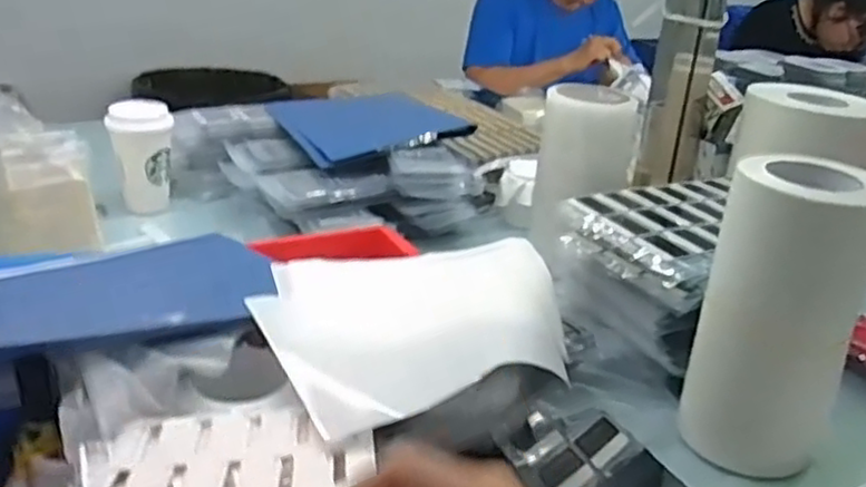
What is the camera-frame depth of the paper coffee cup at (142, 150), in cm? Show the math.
Edges: (138, 99), (138, 213)
Real size across the line of sight ≈ 16.8 cm
Apparent size = 213 − 99 = 114 px
Focal length ≈ 750 px
Distance from the camera = focal length × real size ÷ apparent size = 750 × 16.8 ÷ 114 = 110.5 cm
